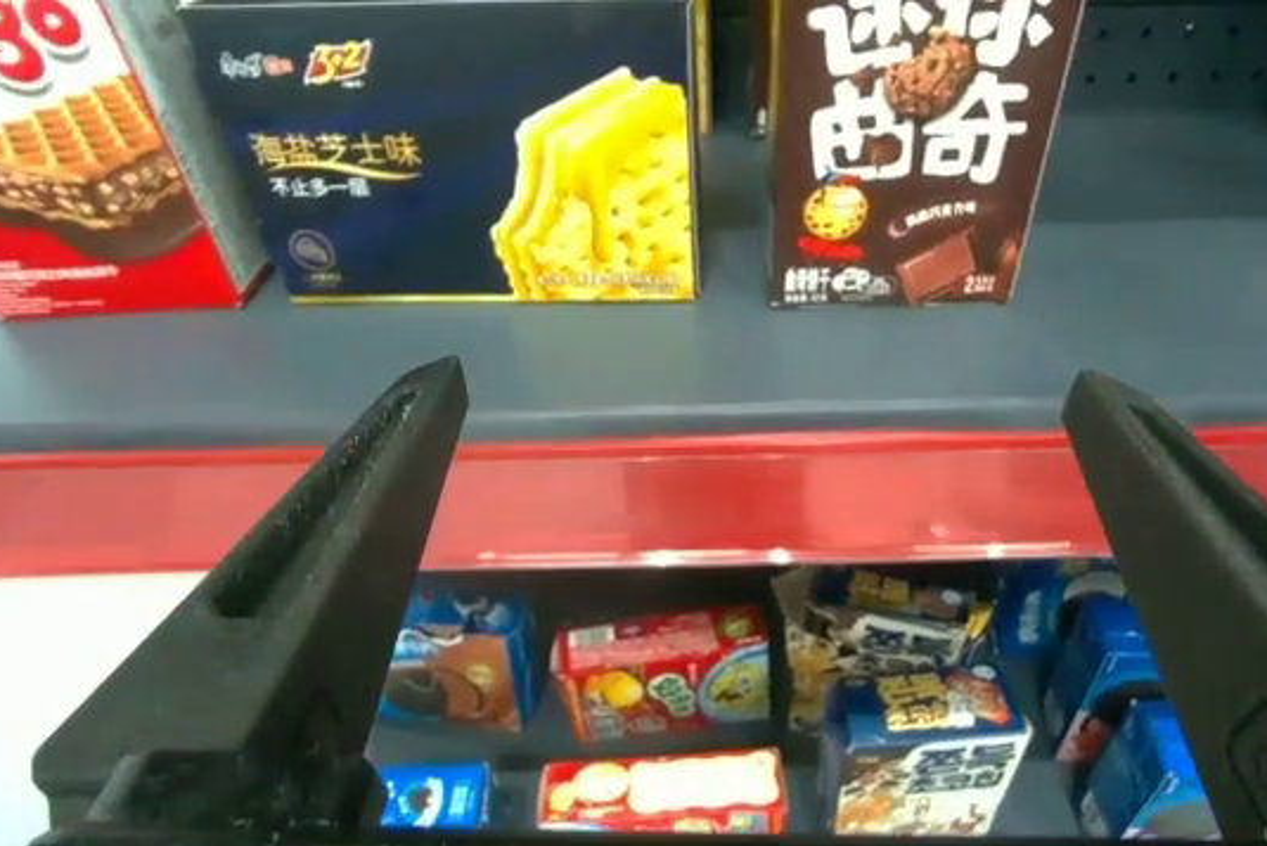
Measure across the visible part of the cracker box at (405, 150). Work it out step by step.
Real size ≈ 15.8 cm
Opposite edges: (230, 150), (692, 150)
Size in the image = 692 − 230 = 462 px
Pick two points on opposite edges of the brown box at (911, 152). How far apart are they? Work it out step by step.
Real size ≈ 8.8 cm
Opposite edges: (773, 152), (1045, 152)
Size in the image = 1045 − 773 = 272 px
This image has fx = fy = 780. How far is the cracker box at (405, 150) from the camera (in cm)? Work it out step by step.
Distance from the camera = focal length × real size ÷ size in the image = 780 × 15.8 ÷ 462 = 26.7 cm
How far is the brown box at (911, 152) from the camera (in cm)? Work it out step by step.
Distance from the camera = focal length × real size ÷ size in the image = 780 × 8.8 ÷ 272 = 25.2 cm
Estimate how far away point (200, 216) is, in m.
0.28
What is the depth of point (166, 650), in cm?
7.3
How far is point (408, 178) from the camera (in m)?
0.26
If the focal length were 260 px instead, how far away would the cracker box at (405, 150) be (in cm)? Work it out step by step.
Distance from the camera = focal length × real size ÷ size in the image = 260 × 15.8 ÷ 462 = 8.9 cm
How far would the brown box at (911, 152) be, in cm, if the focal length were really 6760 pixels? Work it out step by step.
Distance from the camera = focal length × real size ÷ size in the image = 6760 × 8.8 ÷ 272 = 218.7 cm
